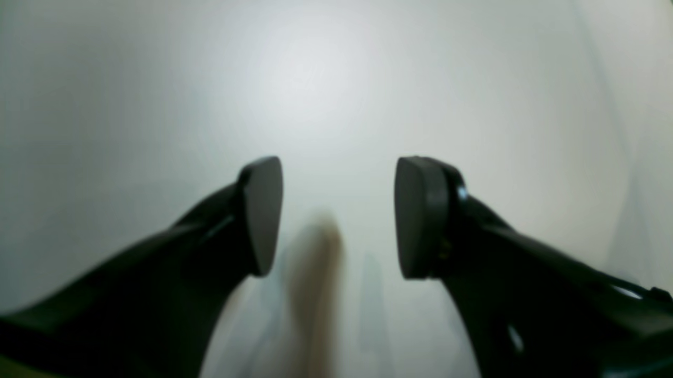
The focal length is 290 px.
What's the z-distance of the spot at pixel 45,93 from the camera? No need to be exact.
Roughly 5 inches from the viewpoint.
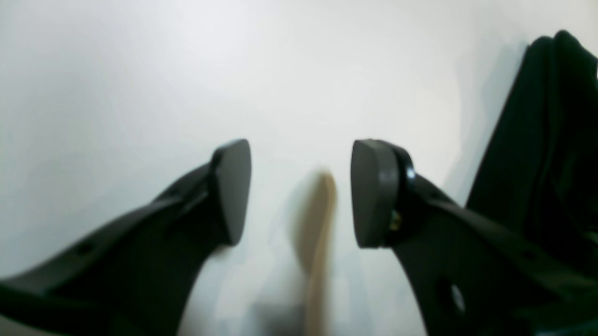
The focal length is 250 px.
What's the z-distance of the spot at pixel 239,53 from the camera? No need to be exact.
Roughly 4 inches from the viewpoint.
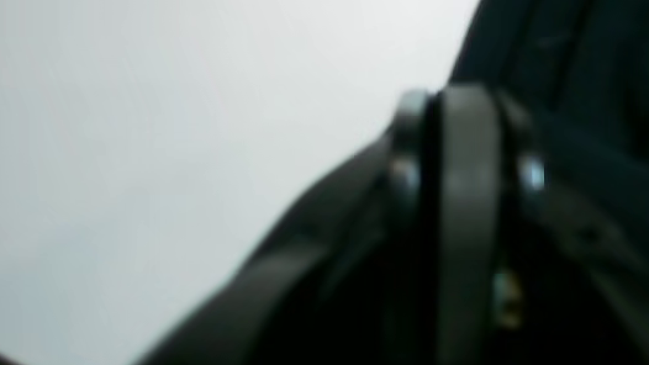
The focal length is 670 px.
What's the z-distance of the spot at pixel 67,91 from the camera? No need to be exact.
Roughly 6 inches from the viewpoint.
